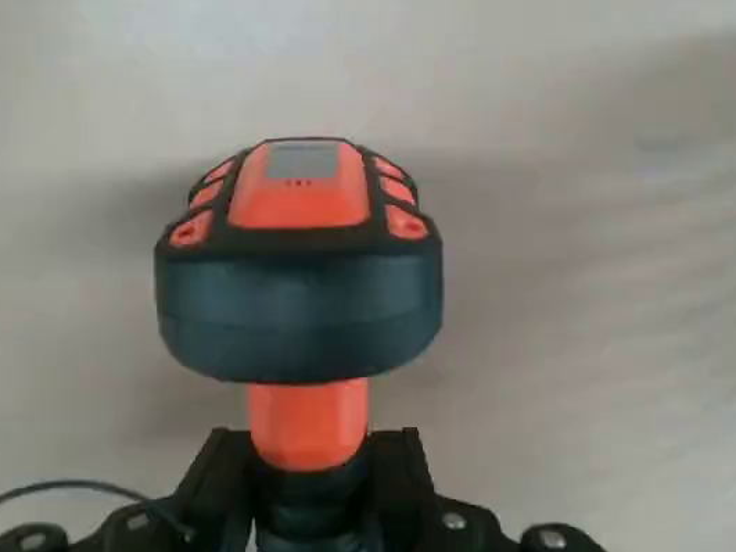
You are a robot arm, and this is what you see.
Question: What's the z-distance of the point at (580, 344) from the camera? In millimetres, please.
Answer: 249

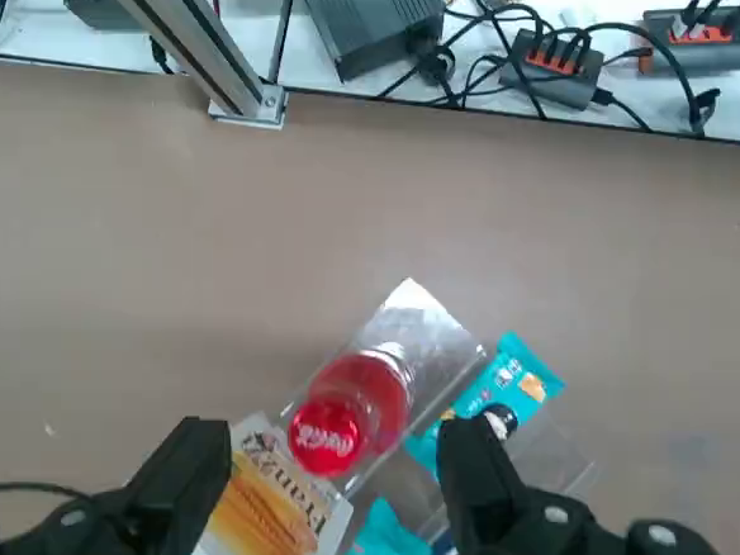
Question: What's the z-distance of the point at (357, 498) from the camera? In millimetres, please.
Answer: 486

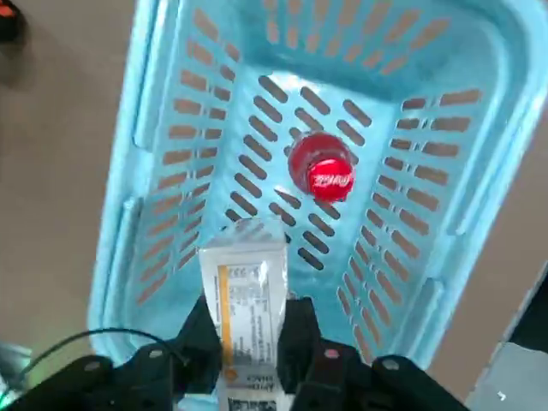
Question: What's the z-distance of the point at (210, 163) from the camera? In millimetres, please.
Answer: 339

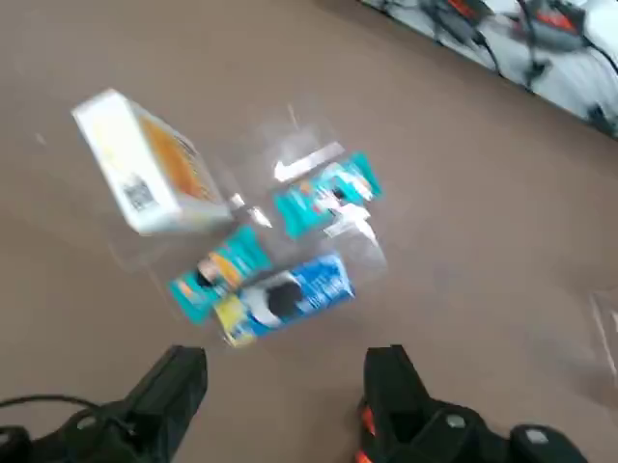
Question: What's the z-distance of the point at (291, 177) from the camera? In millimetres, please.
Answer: 571

